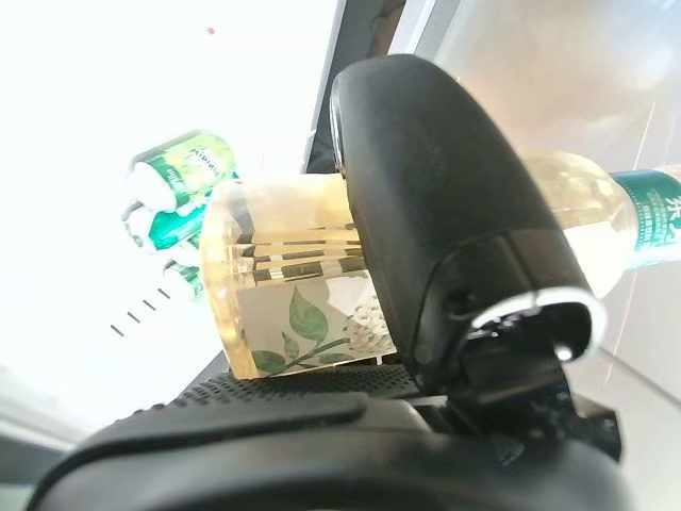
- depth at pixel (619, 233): 93 millimetres
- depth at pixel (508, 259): 45 millimetres
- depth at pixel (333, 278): 75 millimetres
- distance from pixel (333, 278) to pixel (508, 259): 39 millimetres
